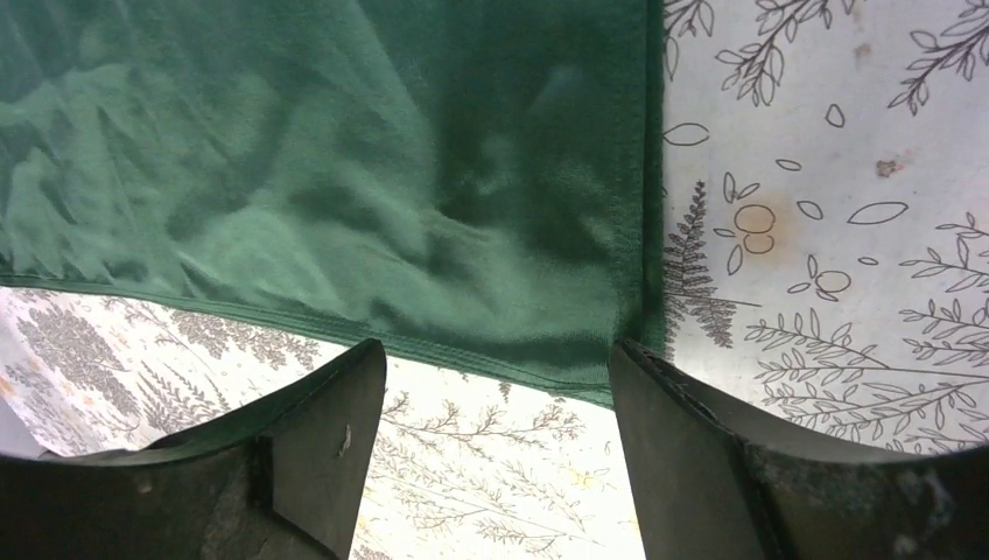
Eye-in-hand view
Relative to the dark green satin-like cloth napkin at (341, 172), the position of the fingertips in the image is lower.
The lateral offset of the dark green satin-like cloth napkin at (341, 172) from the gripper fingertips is 54 mm left.
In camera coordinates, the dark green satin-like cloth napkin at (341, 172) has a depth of 173 mm.
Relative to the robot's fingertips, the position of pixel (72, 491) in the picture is lower.
